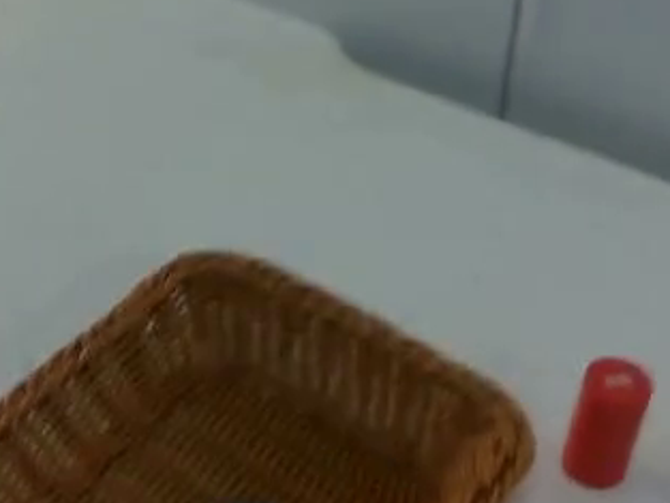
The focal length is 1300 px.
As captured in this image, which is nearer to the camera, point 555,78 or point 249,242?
point 249,242

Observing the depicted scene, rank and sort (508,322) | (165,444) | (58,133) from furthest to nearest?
(58,133)
(508,322)
(165,444)

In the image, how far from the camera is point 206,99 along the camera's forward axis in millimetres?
854

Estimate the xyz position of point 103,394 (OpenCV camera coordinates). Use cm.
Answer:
(-10.6, 6.6, 59.5)

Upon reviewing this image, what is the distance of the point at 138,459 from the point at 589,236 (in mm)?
306

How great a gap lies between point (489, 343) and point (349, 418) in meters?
0.107

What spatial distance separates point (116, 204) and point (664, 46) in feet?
1.125

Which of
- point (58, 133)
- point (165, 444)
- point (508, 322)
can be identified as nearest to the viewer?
point (165, 444)

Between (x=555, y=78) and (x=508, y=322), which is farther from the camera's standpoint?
(x=555, y=78)

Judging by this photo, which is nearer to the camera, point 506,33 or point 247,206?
point 247,206

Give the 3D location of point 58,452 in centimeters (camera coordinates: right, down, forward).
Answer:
(-12.3, 9.0, 57.6)

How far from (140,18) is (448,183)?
277 millimetres

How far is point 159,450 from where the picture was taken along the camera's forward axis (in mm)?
608

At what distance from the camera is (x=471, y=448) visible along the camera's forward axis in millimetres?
575

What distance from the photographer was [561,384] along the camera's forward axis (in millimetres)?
673

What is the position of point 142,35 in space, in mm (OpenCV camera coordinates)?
(-136, -153, 911)

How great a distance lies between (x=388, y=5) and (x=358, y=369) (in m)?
0.372

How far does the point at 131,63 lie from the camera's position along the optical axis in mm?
883

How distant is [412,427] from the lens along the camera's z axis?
1.979ft

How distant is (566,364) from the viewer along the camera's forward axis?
2.245ft

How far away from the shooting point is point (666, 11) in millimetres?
798

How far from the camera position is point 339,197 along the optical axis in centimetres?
78.0

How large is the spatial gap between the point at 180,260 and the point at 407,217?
0.183 meters
